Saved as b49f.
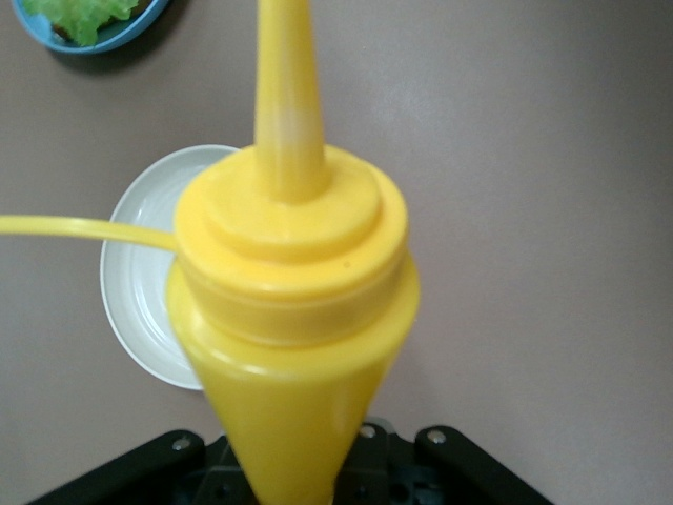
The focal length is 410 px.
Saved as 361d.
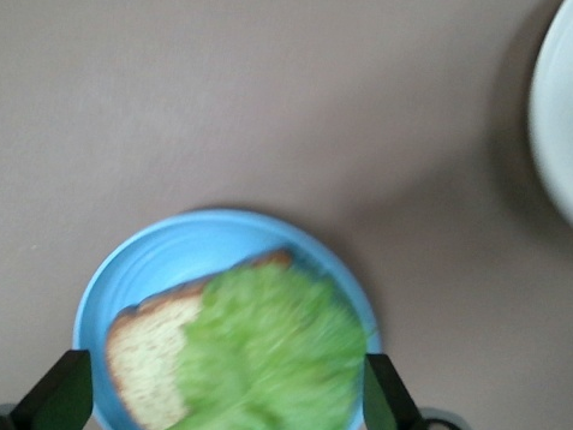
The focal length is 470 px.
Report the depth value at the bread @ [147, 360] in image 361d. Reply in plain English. Seen from the camera, the bread @ [147, 360] in image 361d lies at a depth of 31.2 centimetres.
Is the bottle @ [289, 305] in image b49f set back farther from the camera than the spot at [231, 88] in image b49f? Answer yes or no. No.
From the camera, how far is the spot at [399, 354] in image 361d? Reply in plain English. The depth of the spot at [399, 354] in image 361d is 32.3 centimetres.
